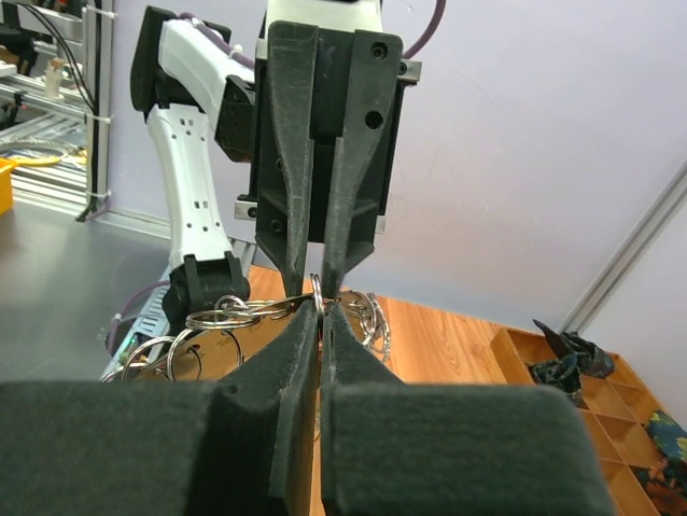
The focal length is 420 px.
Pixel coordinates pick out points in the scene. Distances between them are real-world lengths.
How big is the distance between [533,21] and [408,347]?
55.5cm

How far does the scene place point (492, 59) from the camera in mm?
671

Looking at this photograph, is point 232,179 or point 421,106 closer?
point 421,106

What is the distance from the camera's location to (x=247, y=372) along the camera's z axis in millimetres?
83

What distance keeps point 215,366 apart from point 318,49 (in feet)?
1.470

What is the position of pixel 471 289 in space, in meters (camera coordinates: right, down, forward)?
(0.272, 0.067, 0.895)

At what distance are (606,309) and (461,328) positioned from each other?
338mm

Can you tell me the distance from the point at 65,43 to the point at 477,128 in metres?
0.660

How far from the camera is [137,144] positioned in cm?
71.3

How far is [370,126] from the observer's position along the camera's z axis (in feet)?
0.597

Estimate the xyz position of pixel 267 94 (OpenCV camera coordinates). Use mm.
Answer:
(-36, -77, 196)

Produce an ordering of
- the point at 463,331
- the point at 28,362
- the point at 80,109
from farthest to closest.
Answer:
the point at 80,109
the point at 463,331
the point at 28,362

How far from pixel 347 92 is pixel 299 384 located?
0.141 metres

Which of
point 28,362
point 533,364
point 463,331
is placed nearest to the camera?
point 28,362

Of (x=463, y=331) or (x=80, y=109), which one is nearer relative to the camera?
(x=463, y=331)

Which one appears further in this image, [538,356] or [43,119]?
[43,119]

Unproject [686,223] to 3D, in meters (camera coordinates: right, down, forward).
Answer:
(0.625, -0.063, 0.759)

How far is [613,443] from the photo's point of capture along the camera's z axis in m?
0.653

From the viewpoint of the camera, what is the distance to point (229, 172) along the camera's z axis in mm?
755

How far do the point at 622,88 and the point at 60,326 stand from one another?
927 mm

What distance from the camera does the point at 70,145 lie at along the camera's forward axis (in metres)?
0.925

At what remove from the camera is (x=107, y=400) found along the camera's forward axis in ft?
0.106

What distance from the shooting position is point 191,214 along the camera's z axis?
478 millimetres
